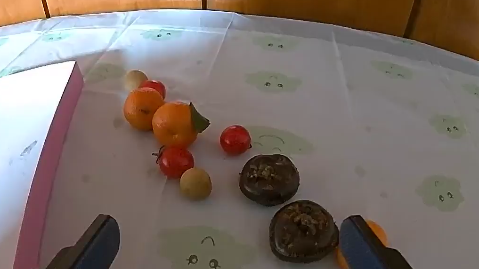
**Question:** Scanning the photo bottom row first and moving up, which gets encountered later, the pale round fruit near (194, 182) or the cherry tomato near (150, 82)?
(A) the cherry tomato
(B) the pale round fruit
**Answer:** A

**Question:** From the camera's viewpoint, on which side of the cherry tomato near (150, 82) is the red tomato near (236, 139) not located: right or left?
(A) left
(B) right
**Answer:** A

**Question:** Picture a shutter sliding up over the image from the bottom. Which gets covered first: the pale round fruit near (194, 182) or the small orange fruit near (142, 103)?
(A) the small orange fruit
(B) the pale round fruit
**Answer:** B

**Question:** If a scanner read the photo column by column starting from the left, which would it reach first: the red tomato near (236, 139) or the small orange fruit near (142, 103)?
(A) the red tomato
(B) the small orange fruit
**Answer:** B

**Question:** Which of the image's two halves, right or left, should you print if you want the small orange fruit near (142, 103) out of the print?
(A) left
(B) right
**Answer:** B

